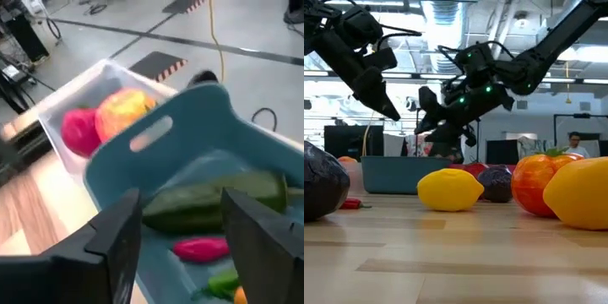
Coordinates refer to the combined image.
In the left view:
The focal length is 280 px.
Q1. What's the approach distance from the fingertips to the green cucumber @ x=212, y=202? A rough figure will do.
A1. About 10 cm along the axis.

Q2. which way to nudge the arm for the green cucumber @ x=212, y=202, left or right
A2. The answer is right.

